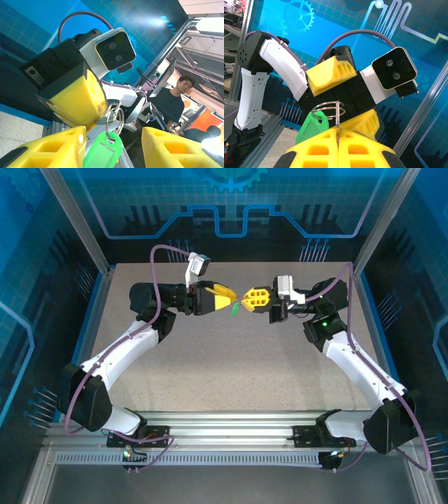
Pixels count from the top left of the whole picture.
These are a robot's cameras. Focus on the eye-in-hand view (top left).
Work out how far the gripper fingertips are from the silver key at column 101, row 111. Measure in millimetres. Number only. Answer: 23
